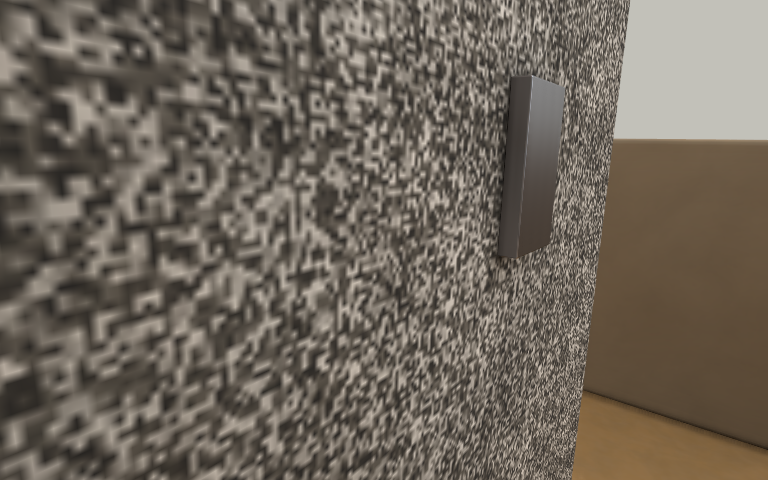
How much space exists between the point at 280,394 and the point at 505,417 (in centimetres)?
35.5

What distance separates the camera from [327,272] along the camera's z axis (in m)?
0.250

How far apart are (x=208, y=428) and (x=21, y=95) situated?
147 mm

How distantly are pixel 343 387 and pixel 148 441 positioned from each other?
11.6cm

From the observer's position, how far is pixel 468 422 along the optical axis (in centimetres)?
43.1

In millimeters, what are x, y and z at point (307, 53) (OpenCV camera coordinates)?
(-36, -89, 217)

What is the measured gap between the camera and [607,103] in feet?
2.184

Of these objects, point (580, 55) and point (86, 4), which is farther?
point (580, 55)

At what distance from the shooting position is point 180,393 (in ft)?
0.624

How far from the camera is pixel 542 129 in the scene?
419mm

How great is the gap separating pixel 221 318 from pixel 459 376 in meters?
0.258

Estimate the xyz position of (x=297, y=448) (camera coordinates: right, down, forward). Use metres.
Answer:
(-0.047, 0.114, 0.251)

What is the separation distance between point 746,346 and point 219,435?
181.8 centimetres

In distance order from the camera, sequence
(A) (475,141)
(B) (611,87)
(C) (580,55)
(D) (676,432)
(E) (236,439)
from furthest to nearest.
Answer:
1. (D) (676,432)
2. (B) (611,87)
3. (C) (580,55)
4. (A) (475,141)
5. (E) (236,439)

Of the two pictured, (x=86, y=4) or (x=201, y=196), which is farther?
(x=201, y=196)

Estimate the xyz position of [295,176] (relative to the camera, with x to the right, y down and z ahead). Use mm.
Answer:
(-43, -31, 222)

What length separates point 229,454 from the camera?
215 mm

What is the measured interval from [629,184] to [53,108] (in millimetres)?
1796

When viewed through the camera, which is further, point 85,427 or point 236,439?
point 236,439

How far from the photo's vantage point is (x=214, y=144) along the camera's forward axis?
0.186 m

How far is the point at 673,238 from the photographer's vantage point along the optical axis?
1578 millimetres

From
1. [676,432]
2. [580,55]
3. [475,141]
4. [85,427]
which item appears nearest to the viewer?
[85,427]

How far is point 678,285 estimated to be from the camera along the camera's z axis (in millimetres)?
1588
